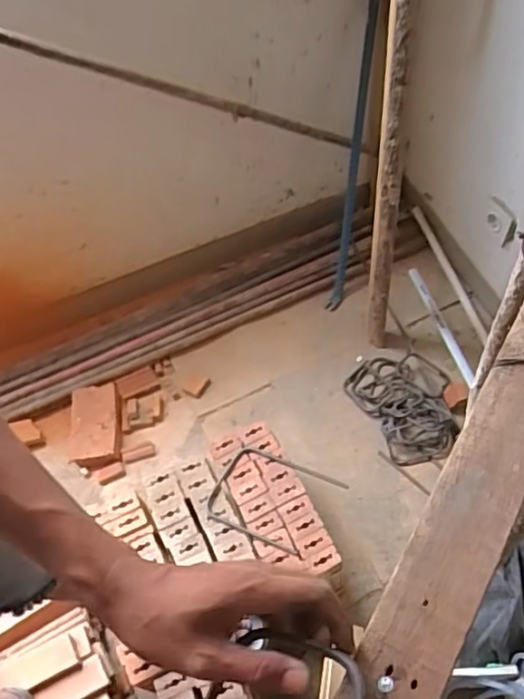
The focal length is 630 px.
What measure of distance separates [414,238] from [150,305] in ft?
2.461

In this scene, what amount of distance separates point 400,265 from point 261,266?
371 millimetres

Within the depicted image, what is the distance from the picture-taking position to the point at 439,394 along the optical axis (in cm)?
147.3

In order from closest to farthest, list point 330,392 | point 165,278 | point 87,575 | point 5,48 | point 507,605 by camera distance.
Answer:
1. point 87,575
2. point 507,605
3. point 5,48
4. point 330,392
5. point 165,278

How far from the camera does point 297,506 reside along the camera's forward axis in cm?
114.9

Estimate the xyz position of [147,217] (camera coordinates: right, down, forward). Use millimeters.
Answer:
(-255, -290, 1620)

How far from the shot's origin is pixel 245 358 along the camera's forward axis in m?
1.650

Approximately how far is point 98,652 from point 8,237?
3.068ft

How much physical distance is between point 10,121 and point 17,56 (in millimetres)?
153

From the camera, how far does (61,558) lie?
36.9 centimetres

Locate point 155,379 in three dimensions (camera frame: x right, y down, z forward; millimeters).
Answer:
(-255, 93, 1639)

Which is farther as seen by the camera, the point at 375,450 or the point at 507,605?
the point at 375,450

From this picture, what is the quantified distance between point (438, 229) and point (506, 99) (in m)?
0.462

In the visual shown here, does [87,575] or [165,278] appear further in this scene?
[165,278]

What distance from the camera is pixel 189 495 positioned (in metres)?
1.197

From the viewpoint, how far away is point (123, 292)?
5.698ft

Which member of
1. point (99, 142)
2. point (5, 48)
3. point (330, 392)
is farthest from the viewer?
point (330, 392)

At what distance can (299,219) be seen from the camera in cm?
179.6

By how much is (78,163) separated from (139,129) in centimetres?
15.8

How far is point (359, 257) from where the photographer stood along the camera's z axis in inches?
68.10

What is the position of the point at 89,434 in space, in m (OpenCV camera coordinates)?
(-0.383, 0.211, 1.488)

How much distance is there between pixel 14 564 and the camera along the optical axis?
25.58 inches

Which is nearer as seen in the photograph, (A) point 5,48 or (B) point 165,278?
(A) point 5,48
